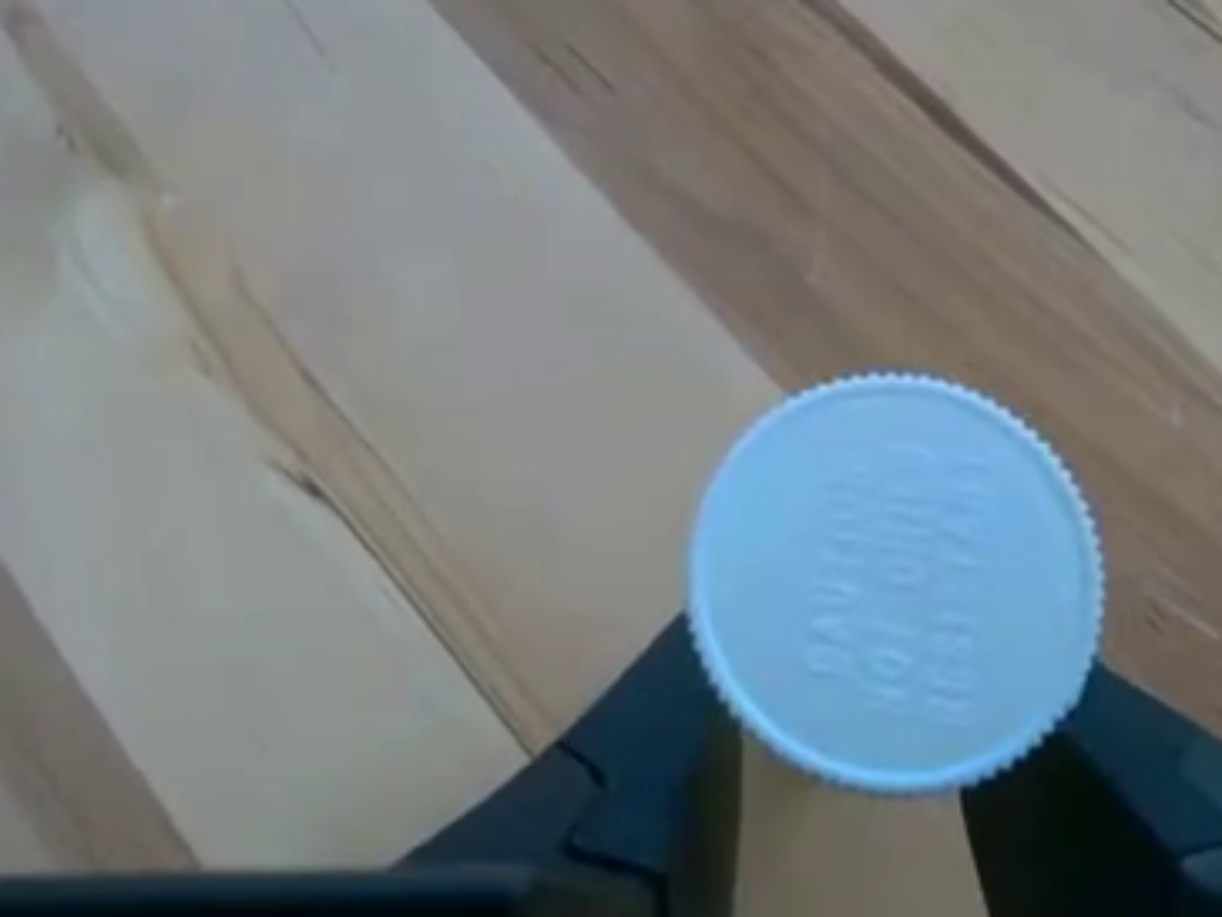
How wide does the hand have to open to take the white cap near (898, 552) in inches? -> 1.0
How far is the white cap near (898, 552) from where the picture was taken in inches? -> 2.6
